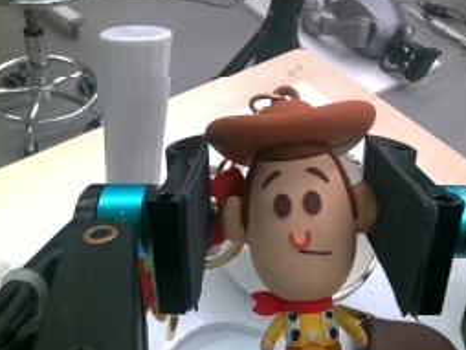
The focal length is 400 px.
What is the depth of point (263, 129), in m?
0.100
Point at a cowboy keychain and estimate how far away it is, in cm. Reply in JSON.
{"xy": [299, 220], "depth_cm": 9.5}
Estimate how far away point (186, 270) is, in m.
0.082
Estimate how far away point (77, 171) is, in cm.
38.8
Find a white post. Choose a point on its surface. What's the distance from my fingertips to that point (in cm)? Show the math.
Where the fingertips would meet: pixel (285, 191), depth: about 11.4 cm
White post: pixel (136, 99), depth: about 12.0 cm
Forward = object depth - fingertip depth = 12.0 - 11.4 = 0.6 cm
Right of the fingertips: about -4.4 cm
Down from the fingertips: about -2.7 cm
Distance = sqrt(forward^2 + right^2 + down^2) = sqrt(0.6^2 + (-4.4)^2 + (-2.7)^2) = 5.2 cm
